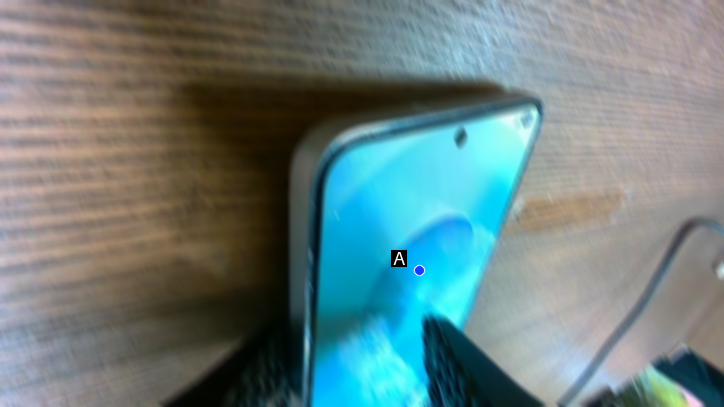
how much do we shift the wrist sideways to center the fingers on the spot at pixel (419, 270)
1.5 cm right
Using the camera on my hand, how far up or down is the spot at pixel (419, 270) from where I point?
1.7 cm up
